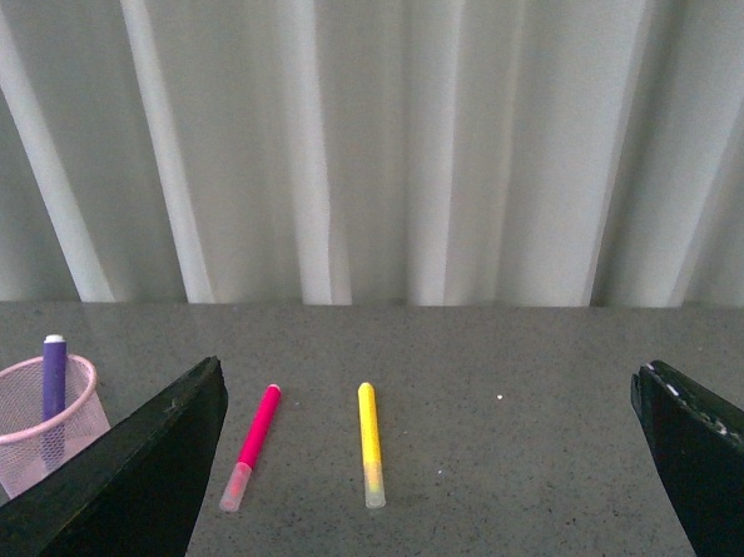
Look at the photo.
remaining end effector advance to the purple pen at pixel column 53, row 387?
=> 0.198 meters or so.
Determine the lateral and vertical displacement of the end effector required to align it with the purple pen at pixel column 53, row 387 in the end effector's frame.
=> Just 0.255 meters left and 0.197 meters down.
